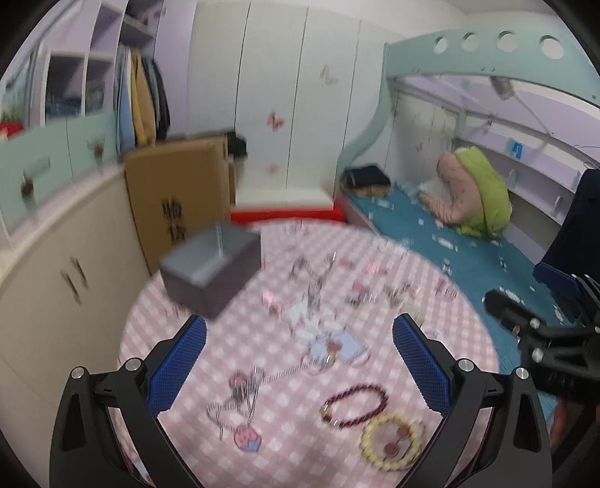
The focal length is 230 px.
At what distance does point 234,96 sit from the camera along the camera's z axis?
1248 mm

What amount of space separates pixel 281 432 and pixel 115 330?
2.882 ft

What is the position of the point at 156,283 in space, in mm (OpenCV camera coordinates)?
(-243, 53, 332)

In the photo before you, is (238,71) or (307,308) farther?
(238,71)

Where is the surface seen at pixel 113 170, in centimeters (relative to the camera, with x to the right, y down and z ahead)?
(-86.1, -37.2, 74.8)

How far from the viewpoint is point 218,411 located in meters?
0.186

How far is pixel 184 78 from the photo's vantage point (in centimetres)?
103.8

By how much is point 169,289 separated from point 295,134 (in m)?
1.497

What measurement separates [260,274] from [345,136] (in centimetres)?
153.2

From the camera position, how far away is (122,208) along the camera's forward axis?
2.549 feet

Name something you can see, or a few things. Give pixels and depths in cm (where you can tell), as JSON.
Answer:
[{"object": "yellow bead bracelet", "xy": [390, 445]}, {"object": "grey box", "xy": [212, 268], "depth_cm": 27.6}, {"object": "cardboard box", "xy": [180, 195], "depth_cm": 87.0}, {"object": "dark red bead bracelet", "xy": [355, 405]}, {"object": "pink checked cloth", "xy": [263, 312], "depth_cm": 31.2}, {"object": "pink pendant", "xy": [247, 439], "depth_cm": 16.7}]

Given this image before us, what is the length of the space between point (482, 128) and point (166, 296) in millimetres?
2343

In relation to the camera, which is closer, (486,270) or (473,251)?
(486,270)

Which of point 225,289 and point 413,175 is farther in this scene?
point 413,175

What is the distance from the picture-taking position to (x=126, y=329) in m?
0.246

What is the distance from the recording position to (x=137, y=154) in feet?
2.388

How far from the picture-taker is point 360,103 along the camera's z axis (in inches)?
55.93

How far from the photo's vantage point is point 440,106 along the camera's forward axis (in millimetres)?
1462
